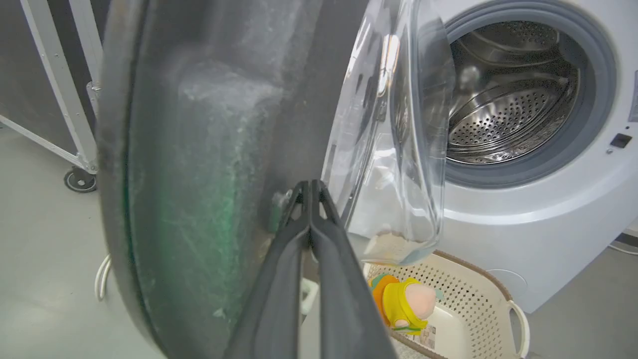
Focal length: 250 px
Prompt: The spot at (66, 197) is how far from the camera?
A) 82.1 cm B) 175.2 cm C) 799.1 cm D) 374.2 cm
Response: A

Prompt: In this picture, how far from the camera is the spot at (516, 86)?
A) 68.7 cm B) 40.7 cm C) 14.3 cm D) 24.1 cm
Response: A

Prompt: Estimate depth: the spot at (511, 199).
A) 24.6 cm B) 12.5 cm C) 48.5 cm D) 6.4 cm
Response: C

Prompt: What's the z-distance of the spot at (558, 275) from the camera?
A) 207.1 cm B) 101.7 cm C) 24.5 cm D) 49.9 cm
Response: D

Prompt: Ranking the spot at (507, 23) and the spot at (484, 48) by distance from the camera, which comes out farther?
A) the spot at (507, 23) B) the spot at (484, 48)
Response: B

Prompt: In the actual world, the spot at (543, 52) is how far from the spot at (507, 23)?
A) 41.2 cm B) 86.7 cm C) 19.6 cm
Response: A

